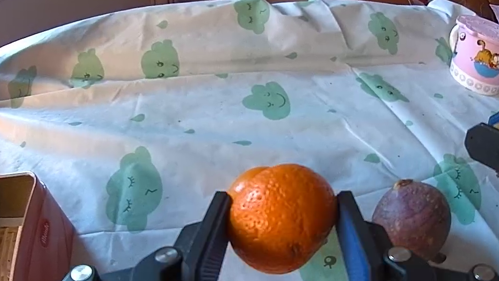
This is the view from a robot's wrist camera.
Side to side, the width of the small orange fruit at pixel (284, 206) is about 1.5 inches.
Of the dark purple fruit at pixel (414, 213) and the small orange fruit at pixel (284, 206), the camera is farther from the dark purple fruit.
